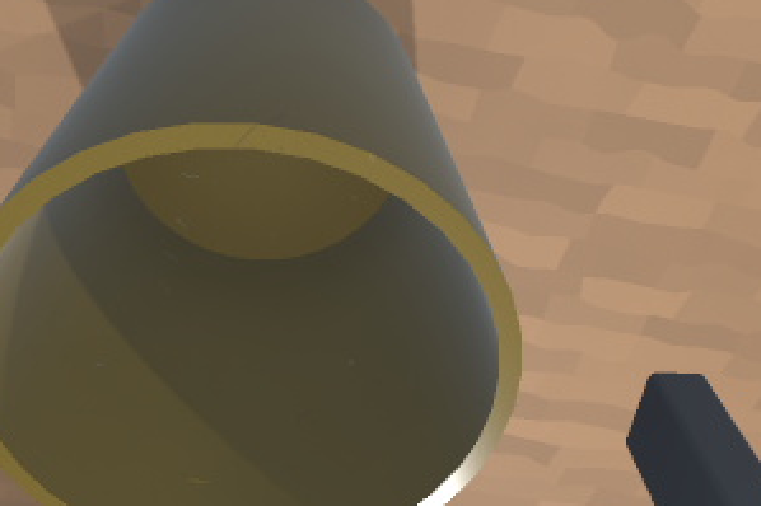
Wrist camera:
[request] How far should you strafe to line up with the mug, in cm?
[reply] left 1.6cm
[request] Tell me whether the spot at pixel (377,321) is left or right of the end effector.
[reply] right
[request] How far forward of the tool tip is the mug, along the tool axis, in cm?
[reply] 6.2cm
